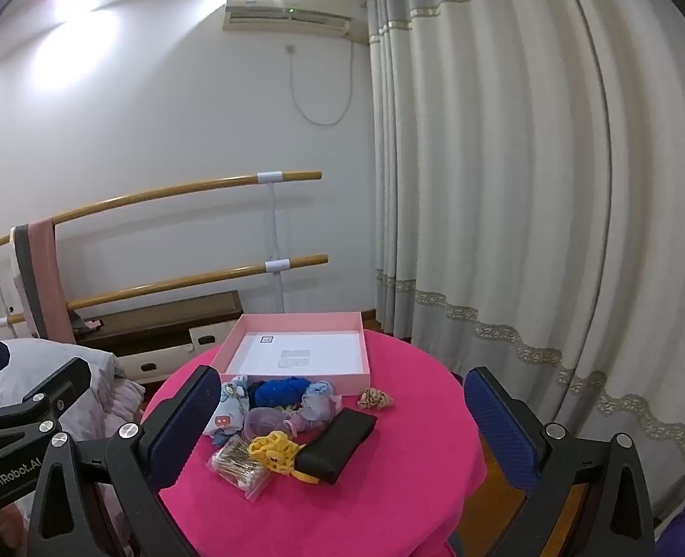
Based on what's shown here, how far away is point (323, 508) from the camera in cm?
26.9

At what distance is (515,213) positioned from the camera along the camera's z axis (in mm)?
971

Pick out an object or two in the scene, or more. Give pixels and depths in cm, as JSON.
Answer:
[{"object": "shallow pink box", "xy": [296, 350], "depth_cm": 62.7}, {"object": "pink cloth", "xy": [344, 515], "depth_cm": 25.8}, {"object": "printed light-blue cloth", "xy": [227, 407], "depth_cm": 35.8}, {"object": "beige scrunchie", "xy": [375, 398], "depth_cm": 43.1}, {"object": "dark blue fabric ball", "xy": [277, 391], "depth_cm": 42.2}, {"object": "black pouch", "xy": [339, 447], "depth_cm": 32.1}]

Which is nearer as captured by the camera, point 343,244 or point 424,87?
point 424,87

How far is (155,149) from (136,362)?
3.778 feet

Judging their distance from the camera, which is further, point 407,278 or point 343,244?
point 343,244

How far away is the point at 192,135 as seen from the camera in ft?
4.232

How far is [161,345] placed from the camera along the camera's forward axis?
132.6cm

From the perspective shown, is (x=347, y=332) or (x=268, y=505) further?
(x=347, y=332)

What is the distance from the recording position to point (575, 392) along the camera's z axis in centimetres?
74.6

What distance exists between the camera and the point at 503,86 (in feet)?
2.567

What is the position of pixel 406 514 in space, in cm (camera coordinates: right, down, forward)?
(7.7, 27.7, 25.1)

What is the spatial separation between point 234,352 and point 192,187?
1014mm

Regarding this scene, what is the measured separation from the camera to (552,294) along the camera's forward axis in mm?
866

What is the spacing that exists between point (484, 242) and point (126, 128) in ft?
6.122

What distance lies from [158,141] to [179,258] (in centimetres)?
68.1

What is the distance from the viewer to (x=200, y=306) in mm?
1521

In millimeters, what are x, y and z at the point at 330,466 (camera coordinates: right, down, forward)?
(-13, 218, 287)
